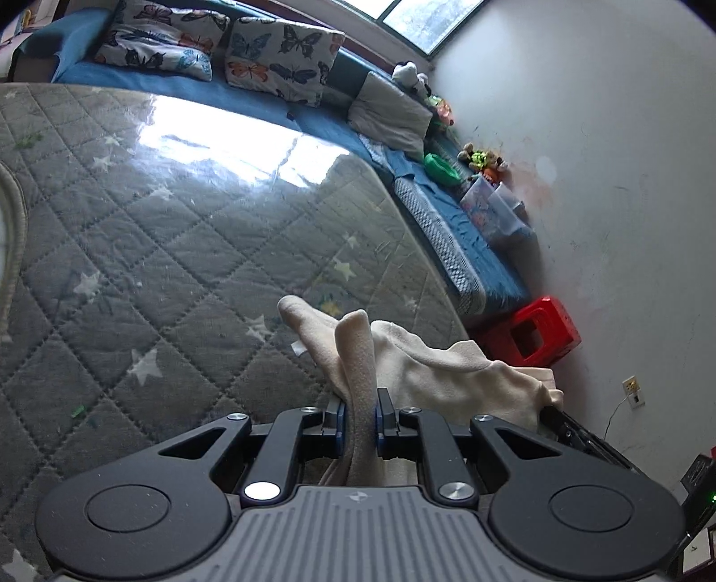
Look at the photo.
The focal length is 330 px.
<question>What is the true 3D distance from point (598, 97) to the tabletop seen at (233, 148)? Answer in a sentence.</question>
<answer>In the real scene, point (598, 97) and the tabletop seen at (233, 148) are separated by 2.41 meters, point to point.</answer>
